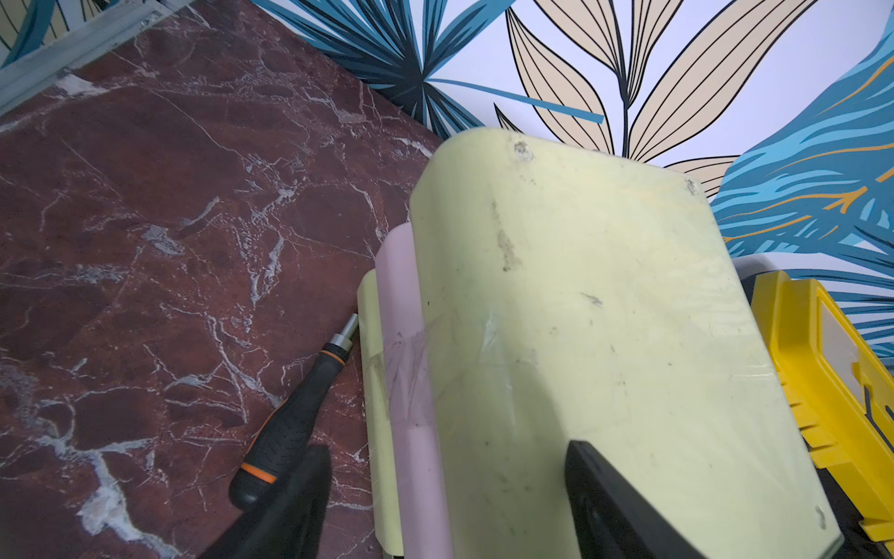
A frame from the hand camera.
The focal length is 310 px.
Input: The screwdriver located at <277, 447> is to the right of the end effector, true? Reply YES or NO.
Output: NO
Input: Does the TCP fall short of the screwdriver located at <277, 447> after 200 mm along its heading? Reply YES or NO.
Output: NO
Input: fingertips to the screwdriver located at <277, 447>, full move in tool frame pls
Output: left 122 mm, down 117 mm, forward 89 mm
